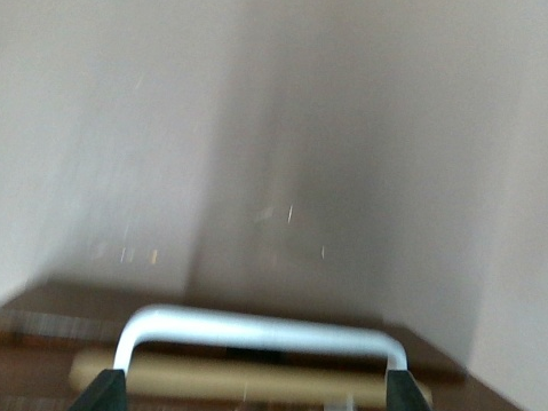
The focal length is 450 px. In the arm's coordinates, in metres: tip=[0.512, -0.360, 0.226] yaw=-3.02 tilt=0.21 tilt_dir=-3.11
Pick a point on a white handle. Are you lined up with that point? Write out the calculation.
White handle: at (259, 331)
Where the gripper would land: (217, 257)
Offset right in the picture ≈ 0.013 m
Offset up in the picture ≈ -0.011 m
Picture right, in the arm's axes = (cos(yaw), sin(yaw)) = (cos(-3.02), sin(-3.02)) = (-0.993, -0.121)
Picture up, in the arm's axes = (-sin(yaw), cos(yaw)) = (0.121, -0.993)
Move = offset right × picture right + offset up × picture up = 0.013 × (-0.993, -0.121) + (-0.011) × (0.121, -0.993) = (-0.014, 0.009) m
Target = tip + move = (0.512, -0.360) + (-0.014, 0.009) = (0.498, -0.351) m
Length of the move = √((-0.014)² + 0.009²) = 0.017 m
Lined up (within 0.02 m)? 0.017 < 0.02, so yes
